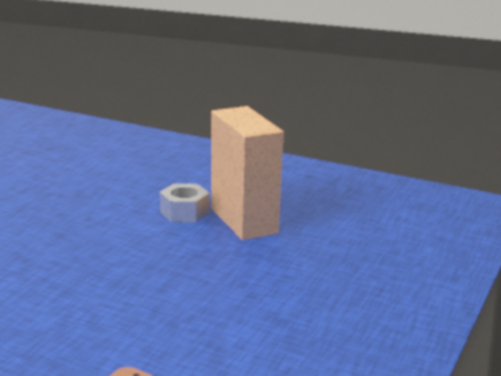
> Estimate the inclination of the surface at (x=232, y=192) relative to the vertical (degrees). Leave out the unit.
0
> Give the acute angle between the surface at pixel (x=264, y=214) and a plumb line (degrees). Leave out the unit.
0
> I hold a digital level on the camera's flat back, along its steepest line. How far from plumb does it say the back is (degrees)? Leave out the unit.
23
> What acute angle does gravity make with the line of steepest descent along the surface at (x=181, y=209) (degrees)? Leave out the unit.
0
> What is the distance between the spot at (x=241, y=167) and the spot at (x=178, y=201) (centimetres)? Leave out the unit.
6.4
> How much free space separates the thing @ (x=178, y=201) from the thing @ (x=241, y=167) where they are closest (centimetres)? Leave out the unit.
0.4
